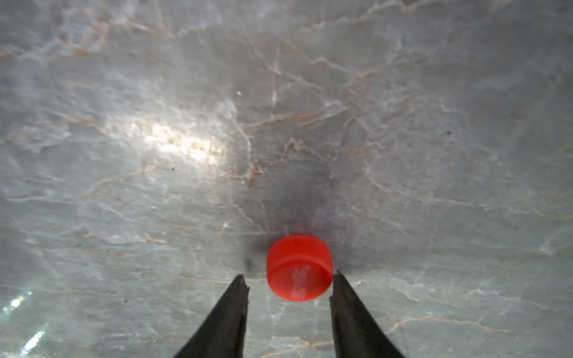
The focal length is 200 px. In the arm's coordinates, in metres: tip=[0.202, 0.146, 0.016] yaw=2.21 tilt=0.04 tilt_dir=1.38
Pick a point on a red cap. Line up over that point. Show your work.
Red cap: pixel (299, 260)
Going straight down, the gripper lands at: (289, 288)
Offset right in the picture ~ 0.004 m
Offset up in the picture ~ 0.024 m
Picture right, in the arm's axes = (cos(yaw), sin(yaw)) = (cos(2.21), sin(2.21)) = (-0.597, 0.803)
Picture up, in the arm's axes = (-sin(yaw), cos(yaw)) = (-0.803, -0.597)
Move = offset right * picture right + offset up * picture up = 0.004 * (-0.597, 0.803) + 0.024 * (-0.803, -0.597) = (-0.022, -0.011) m
Target = tip + move = (0.202, 0.146) + (-0.022, -0.011) = (0.180, 0.135) m
Length of the move = sqrt((-0.022)**2 + (-0.011)**2) = 0.025 m
Already lined up (within 0.02 m)? 0.025 >= 0.02, so no
